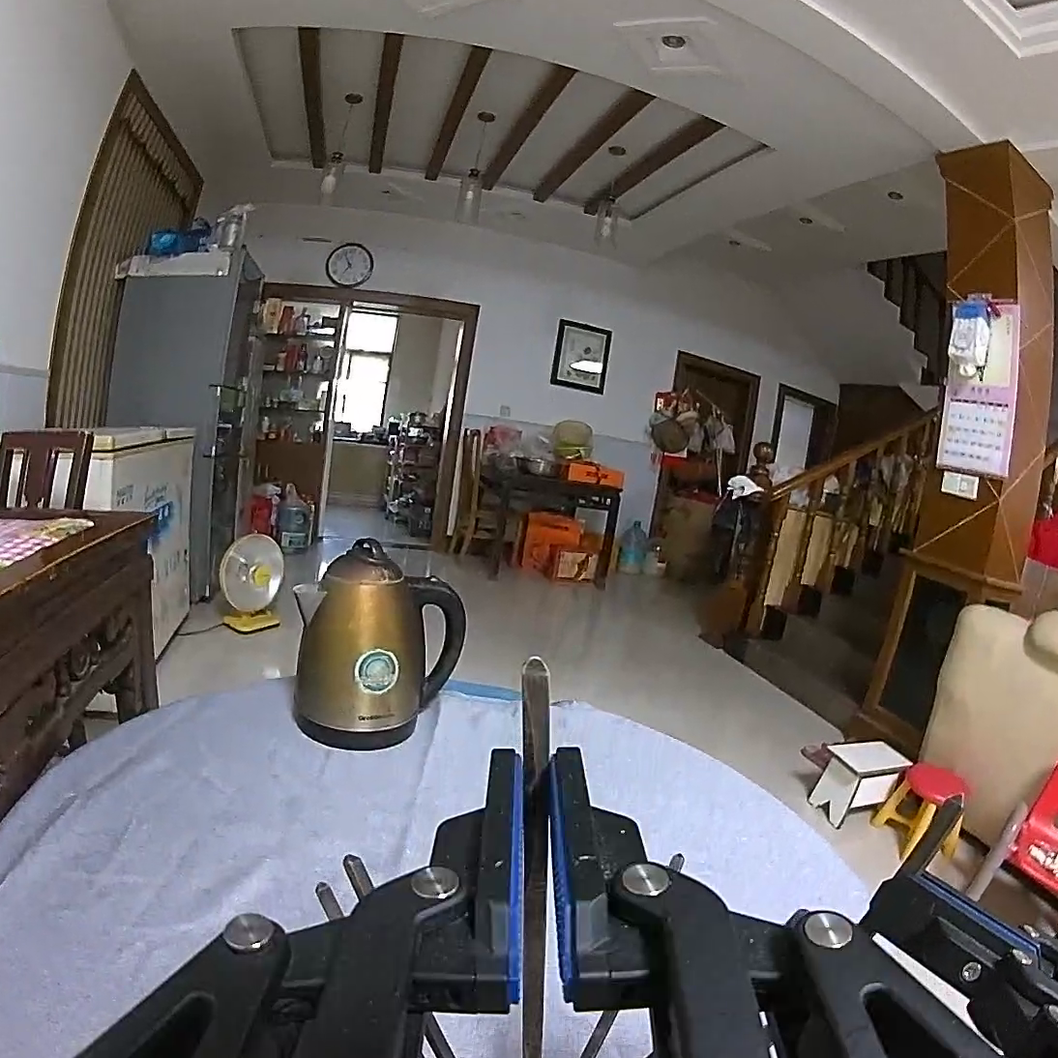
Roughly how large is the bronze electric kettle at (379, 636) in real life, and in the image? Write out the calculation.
True size ≈ 23.7 cm
Opposite edges: (379, 542), (380, 747)
Size in the image = √((380 − 379)² + (747 − 542)²) = 205 px
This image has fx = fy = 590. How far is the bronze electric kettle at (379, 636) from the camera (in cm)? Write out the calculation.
Depth = focal length × true size ÷ size in the image = 590 × 23.7 ÷ 205 = 68.2 cm
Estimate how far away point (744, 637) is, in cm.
314.5
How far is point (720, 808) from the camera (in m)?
0.639
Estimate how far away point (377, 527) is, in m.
4.669
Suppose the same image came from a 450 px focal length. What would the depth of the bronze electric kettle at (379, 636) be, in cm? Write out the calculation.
Depth = focal length × true size ÷ size in the image = 450 × 23.7 ÷ 205 = 52.0 cm
